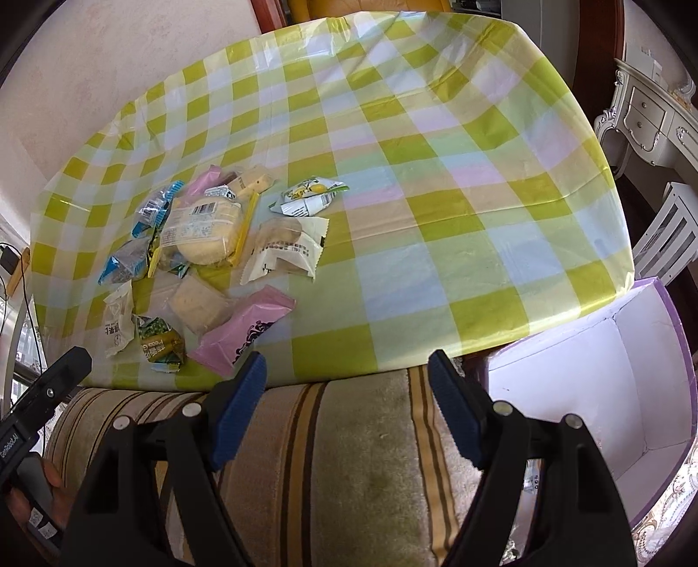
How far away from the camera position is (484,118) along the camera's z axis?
253 millimetres

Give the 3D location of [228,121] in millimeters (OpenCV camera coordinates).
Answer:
(-225, -314, 401)

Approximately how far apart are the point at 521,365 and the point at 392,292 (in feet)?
0.685

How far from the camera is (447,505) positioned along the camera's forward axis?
88mm

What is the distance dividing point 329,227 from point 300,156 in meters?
0.138

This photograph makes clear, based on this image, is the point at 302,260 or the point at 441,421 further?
the point at 302,260

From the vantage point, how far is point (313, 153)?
0.984 ft

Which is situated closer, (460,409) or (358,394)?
(460,409)

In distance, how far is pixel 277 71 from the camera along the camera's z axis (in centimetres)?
40.3

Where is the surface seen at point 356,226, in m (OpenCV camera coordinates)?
(0.007, -0.052, 0.227)

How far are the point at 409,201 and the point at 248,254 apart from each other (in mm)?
156

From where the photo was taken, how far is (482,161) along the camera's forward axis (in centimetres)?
24.3

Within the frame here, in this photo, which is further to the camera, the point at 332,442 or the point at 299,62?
the point at 299,62

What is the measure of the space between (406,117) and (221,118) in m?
0.356

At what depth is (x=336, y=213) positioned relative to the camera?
0.239 metres

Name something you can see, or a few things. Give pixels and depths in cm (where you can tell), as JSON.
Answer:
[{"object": "white dresser", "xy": [650, 113]}, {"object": "purple-rimmed white box", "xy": [610, 374]}, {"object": "striped cushion", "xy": [326, 457], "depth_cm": 11.2}]

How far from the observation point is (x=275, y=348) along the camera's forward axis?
0.184 m

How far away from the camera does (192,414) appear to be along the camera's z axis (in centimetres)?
6.7
